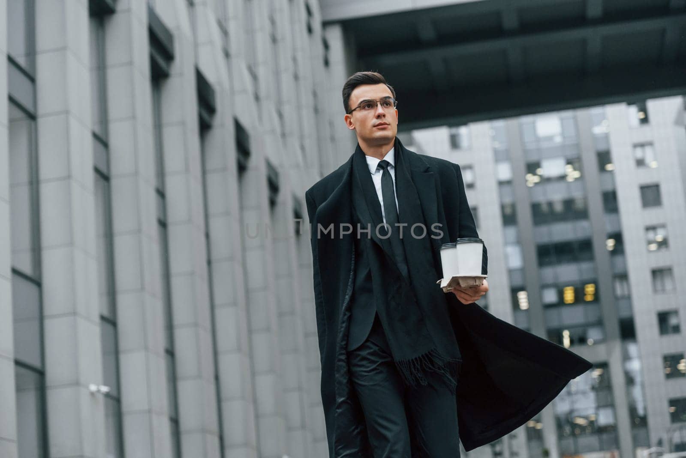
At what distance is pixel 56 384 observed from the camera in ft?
47.9

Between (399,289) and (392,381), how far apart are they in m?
0.42

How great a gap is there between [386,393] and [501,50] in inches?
1656

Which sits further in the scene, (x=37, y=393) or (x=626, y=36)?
(x=626, y=36)

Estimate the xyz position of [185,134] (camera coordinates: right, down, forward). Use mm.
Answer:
(-3147, -1897, 21828)

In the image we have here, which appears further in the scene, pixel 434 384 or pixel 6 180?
pixel 6 180

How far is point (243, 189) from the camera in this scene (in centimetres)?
2831

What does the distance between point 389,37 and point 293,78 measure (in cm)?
1043

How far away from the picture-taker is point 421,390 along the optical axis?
16.6ft

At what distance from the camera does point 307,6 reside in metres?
39.8

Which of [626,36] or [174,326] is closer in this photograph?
[174,326]

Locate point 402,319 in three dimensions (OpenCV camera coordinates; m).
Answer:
(0.27, 0.42, 5.04)

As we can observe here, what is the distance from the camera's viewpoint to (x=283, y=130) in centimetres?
3344

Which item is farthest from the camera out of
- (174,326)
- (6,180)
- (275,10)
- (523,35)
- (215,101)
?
(523,35)

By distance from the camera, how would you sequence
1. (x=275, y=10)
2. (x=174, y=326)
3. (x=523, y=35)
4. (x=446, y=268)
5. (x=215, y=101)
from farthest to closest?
1. (x=523, y=35)
2. (x=275, y=10)
3. (x=215, y=101)
4. (x=174, y=326)
5. (x=446, y=268)

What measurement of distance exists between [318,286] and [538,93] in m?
44.0

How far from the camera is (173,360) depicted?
21.2 metres

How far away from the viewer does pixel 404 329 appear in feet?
16.5

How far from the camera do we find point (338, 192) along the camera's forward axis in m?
5.36

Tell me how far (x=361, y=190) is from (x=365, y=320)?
0.69 m

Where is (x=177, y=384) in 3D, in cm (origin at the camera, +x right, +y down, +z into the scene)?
(-320, 301, 2108)

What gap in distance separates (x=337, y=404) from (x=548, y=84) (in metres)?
44.8

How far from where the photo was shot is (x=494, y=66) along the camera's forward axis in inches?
1860
